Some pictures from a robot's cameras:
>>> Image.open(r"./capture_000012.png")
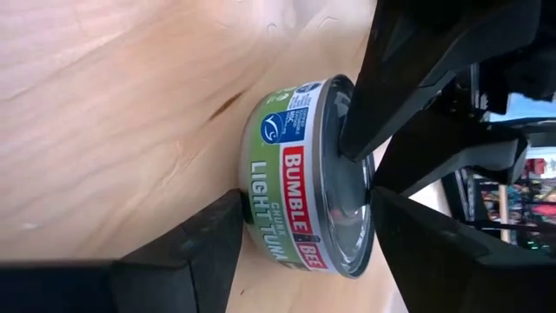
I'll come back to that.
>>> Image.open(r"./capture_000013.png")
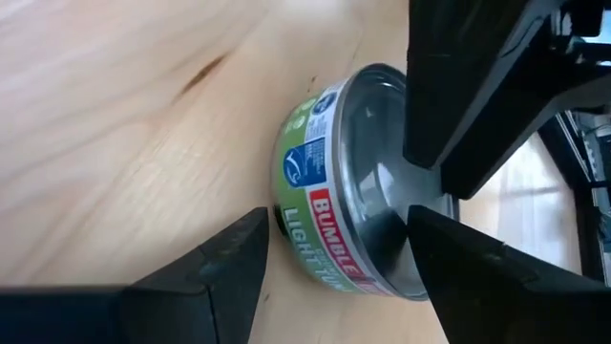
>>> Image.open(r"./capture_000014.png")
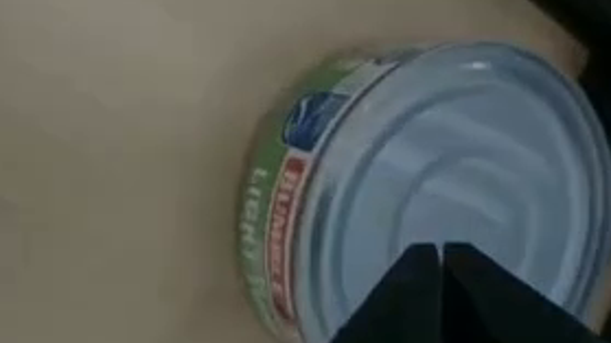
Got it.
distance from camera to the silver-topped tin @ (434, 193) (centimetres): 14.9
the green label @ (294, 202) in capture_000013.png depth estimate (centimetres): 9.9
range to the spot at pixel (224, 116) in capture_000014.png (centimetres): 15.7
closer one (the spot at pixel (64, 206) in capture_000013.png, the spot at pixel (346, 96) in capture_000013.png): spot at pixel (64, 206) in capture_000013.png
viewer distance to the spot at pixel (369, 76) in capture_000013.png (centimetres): 10.5
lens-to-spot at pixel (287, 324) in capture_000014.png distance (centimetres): 15.1
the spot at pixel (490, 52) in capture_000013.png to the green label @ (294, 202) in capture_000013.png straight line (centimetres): 7.0
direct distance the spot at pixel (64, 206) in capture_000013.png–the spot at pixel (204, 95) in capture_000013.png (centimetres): 5.1
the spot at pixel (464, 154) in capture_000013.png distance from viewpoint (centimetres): 13.7
